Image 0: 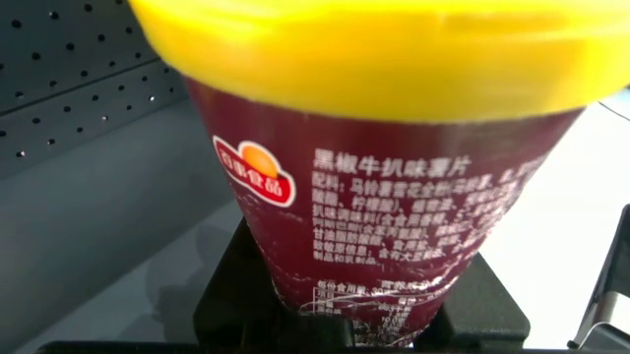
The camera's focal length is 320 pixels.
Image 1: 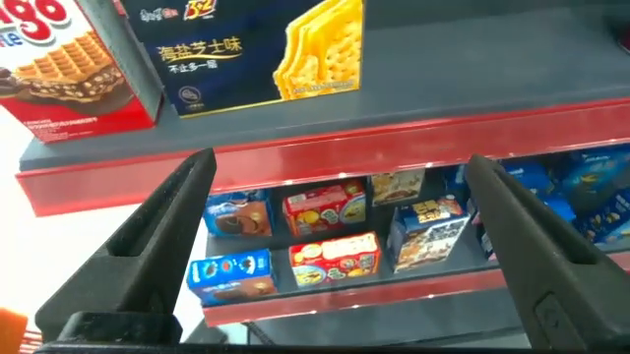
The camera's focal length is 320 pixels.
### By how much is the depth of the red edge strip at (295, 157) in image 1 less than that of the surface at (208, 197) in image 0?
42mm

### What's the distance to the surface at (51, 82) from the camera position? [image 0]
273mm

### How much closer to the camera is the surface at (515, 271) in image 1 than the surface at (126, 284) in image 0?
142mm

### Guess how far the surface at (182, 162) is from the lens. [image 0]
319mm

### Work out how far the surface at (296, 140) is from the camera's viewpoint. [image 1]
249mm

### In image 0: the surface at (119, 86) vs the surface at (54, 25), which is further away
the surface at (119, 86)

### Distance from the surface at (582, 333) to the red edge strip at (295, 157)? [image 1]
207mm

